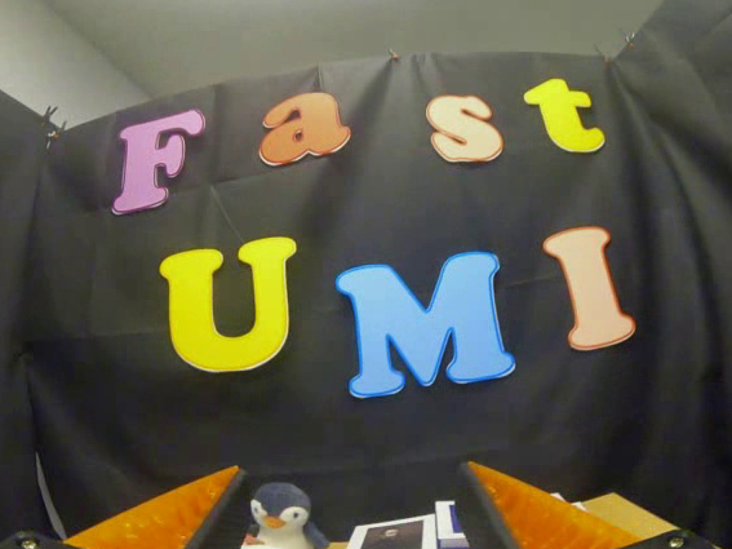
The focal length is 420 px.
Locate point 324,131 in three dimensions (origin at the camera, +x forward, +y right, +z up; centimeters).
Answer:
(104.1, -10.4, 42.8)

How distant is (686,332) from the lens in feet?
2.404

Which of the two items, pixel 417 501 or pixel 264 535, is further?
pixel 417 501

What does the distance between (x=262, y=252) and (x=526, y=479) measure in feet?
2.735

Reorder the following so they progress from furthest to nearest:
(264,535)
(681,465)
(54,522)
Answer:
(54,522)
(681,465)
(264,535)

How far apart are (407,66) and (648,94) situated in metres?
0.695

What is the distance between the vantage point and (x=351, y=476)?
814mm

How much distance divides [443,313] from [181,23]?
2387 mm

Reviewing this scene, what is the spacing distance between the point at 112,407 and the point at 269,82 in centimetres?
111.2

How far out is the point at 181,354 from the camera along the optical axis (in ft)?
2.922

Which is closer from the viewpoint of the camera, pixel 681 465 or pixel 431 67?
pixel 681 465

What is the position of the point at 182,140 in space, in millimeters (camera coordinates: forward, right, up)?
(1070, -513, 446)

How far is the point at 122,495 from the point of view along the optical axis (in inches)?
31.34

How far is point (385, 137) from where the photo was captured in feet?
3.341

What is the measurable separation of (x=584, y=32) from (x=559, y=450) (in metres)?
2.604

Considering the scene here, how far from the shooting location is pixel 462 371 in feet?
2.778

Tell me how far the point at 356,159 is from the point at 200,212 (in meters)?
0.415

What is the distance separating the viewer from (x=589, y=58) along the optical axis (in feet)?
3.501

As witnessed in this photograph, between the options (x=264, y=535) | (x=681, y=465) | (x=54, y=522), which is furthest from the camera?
(x=54, y=522)

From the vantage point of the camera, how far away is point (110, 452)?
830mm

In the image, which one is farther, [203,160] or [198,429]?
[203,160]

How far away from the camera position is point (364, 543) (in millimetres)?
569

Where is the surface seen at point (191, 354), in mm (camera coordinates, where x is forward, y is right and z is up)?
(890, -397, -204)
